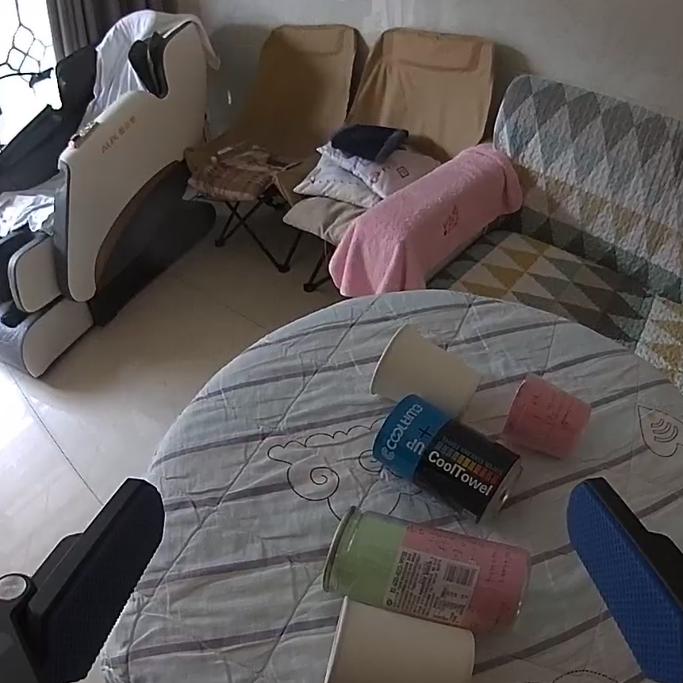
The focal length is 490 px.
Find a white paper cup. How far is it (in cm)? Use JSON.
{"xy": [401, 653], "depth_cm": 24.8}
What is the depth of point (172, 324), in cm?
168.6
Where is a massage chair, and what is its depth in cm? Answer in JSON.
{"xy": [96, 201], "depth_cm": 141.7}
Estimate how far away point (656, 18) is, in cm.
97.1
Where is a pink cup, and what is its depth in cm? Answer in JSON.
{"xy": [544, 415], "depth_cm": 38.9}
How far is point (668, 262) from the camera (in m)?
1.134
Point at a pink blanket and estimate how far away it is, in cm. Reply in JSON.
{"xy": [421, 224], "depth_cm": 104.8}
